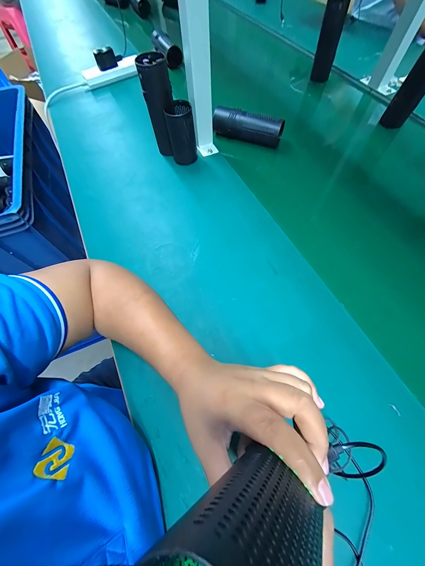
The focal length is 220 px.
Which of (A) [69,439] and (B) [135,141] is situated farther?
(B) [135,141]

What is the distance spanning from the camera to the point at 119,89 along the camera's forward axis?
660 mm

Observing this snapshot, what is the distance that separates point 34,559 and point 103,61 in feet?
3.26

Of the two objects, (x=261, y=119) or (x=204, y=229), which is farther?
(x=261, y=119)

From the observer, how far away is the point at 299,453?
12.1 centimetres

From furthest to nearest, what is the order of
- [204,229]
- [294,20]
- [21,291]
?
[294,20] → [204,229] → [21,291]

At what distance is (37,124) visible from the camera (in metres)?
0.69

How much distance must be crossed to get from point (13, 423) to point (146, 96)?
52.1 centimetres

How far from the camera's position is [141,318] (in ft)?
0.84

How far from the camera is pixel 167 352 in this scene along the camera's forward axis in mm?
233

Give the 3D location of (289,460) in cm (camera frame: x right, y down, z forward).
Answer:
(4.3, 9.9, 12.2)

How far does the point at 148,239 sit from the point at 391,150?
0.66m

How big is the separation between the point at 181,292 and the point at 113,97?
26.30 inches

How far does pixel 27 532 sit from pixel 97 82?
0.94m

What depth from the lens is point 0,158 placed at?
75.4 centimetres

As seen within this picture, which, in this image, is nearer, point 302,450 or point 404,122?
point 302,450

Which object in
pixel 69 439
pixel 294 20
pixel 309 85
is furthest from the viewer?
pixel 294 20

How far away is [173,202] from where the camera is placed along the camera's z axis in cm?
45.8

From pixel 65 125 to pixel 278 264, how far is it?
2.218 feet

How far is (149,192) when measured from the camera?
47.5cm

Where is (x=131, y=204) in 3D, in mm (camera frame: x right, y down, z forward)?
(-170, -166, 463)

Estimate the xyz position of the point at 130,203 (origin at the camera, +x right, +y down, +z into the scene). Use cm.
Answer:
(-17.3, -16.7, 46.3)

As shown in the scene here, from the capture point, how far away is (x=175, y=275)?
379 mm
